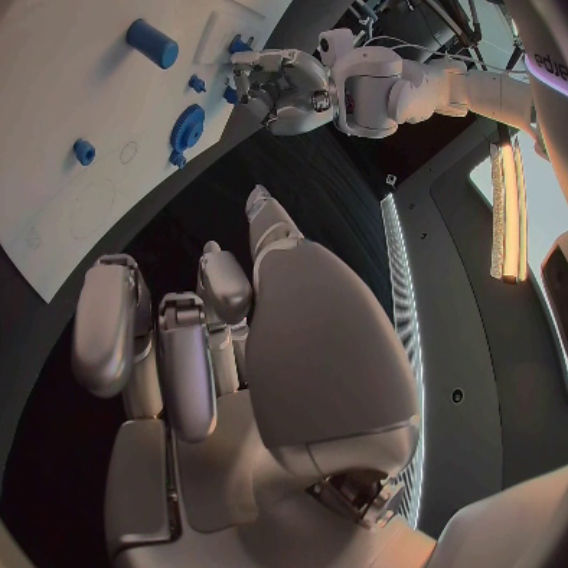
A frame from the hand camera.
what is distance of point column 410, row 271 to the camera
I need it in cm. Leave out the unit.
168
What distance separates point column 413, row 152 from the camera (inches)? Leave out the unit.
85
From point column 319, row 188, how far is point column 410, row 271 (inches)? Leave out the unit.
44
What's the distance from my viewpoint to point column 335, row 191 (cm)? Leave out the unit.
157
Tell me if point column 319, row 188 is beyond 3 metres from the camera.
No.
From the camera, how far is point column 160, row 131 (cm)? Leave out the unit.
18
